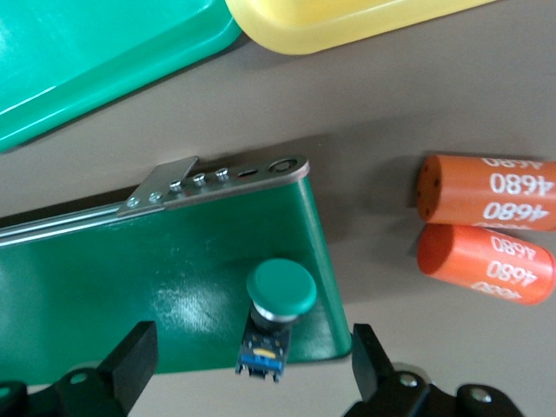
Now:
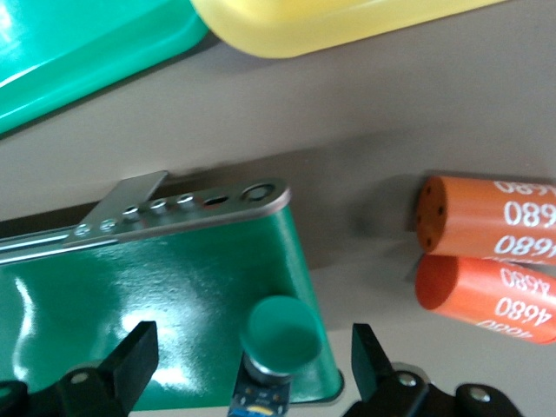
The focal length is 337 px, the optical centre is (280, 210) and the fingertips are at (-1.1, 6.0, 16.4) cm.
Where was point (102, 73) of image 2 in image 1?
[150, 70]
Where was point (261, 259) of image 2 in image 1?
[284, 221]
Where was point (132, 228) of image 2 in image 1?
[177, 198]
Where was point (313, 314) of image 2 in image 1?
[327, 274]
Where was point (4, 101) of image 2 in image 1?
[64, 97]
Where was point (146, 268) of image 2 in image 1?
[185, 233]
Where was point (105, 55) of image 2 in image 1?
[153, 55]
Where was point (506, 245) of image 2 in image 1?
[493, 211]
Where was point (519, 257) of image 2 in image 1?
[505, 222]
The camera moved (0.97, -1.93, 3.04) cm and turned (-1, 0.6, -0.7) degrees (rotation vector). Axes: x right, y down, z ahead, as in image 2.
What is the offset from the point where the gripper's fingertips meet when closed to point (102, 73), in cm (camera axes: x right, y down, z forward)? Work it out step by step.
Same point in image 1: (150, 70)
Lens distortion: small
Corrected for the turn = (150, 70) rotated by (1, -0.6, 0.7) degrees = (147, 61)
Shift in x = 147 − 102 = 45 px
Pixels from centre = 147 − 280 = -133 px
Depth = (focal length × move right − pixels from centre × move ahead) / shift = (337 × 0.97 − (-133) × 3.04) / 45 = (326.89 − (-404.32)) / 45 = 731.21 / 45 = 16.2 cm
Right of the camera = (x − centre x) × depth / focal length = (102 − 280) × 16.2 / 337 = -8.6 cm
Down from the camera = (y − centre y) × depth / focal length = (73 − 210) × 16.2 / 337 = -6.6 cm
Offset = (right, down, depth) − fingertips = (-8.6, -6.6, 16.2) − (-1.1, 6.0, 16.4) = (-7.5, -12.6, -0.2) cm
Between the fingers? no
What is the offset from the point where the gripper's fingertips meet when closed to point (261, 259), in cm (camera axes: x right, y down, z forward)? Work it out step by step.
Same point in image 1: (284, 221)
Lens distortion: small
Corrected for the turn = (284, 221) rotated by (1, -0.6, 0.7) degrees = (280, 215)
Shift in y = 215 − 259 = -44 px
Pixels from centre = 215 − 210 = 5 px
Depth = (focal length × move down − pixels from centre × move ahead) / shift = (337 × (-1.93) − 5 × 3.04) / (-44) = (-650.41 − 15.2) / (-44) = -665.61 / (-44) = 15.1 cm
Right of the camera = (x − centre x) × depth / focal length = (261 − 280) × 15.1 / 337 = -0.9 cm
Down from the camera = (y − centre y) × depth / focal length = (259 − 210) × 15.1 / 337 = 2.2 cm
Offset = (right, down, depth) − fingertips = (-0.9, 2.2, 15.1) − (-1.1, 6.0, 16.4) = (0.2, -3.8, -1.3) cm
Between the fingers? no
